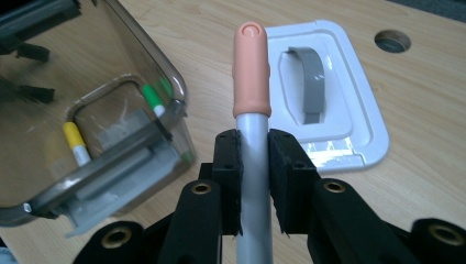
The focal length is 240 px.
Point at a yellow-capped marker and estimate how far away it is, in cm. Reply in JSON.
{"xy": [74, 144], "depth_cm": 29.6}
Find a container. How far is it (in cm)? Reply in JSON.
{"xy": [132, 160], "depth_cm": 17.4}
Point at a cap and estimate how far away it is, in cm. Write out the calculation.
Pixel: (252, 70)
Opposite edges: (233, 69), (269, 69)
Apparent size = 269 − 233 = 36 px
Real size ≈ 1.8 cm
Depth = focal length × real size ÷ apparent size = 240 × 1.8 ÷ 36 = 12.0 cm
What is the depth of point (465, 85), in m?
0.30
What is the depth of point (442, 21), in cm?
36.0
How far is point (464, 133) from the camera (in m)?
0.28
